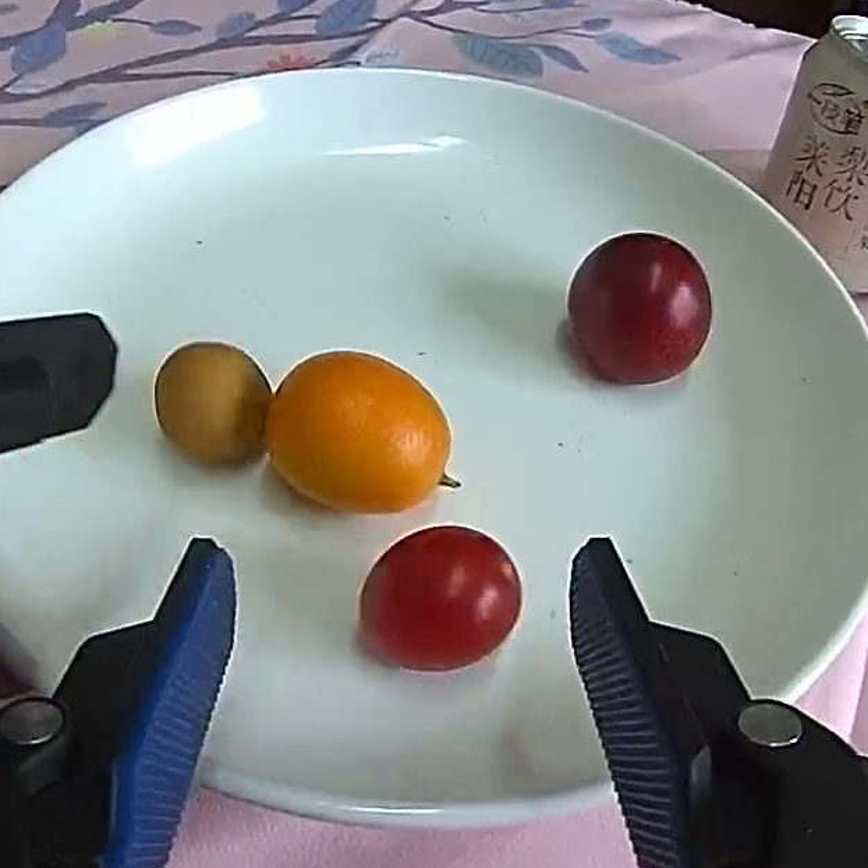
Input: Estimate the orange at pixel (357, 435)'s real width, not how big it looks in the image. In metres, please.
Output: 0.041 meters
Input: Looking at this photo, what's the depth of the white plate at pixel (418, 220)? In metres, please.
Output: 0.285 meters
Input: Estimate the distance between the camera and the orange at pixel (357, 435). In metres, please.
Output: 0.181 meters
